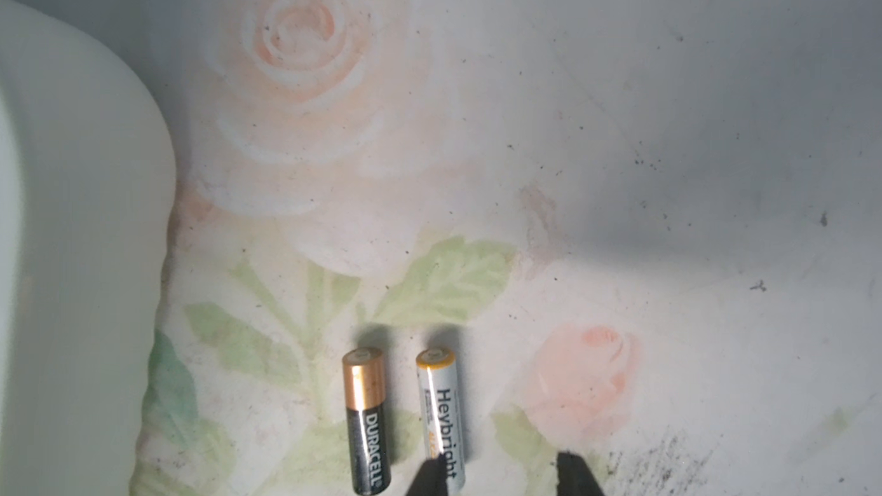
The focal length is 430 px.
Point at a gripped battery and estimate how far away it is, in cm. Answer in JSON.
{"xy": [437, 360], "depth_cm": 15.0}
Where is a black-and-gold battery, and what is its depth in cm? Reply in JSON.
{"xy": [365, 360], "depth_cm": 14.9}
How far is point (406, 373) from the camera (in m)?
0.161
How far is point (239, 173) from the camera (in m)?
0.148
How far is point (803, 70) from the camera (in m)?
0.149
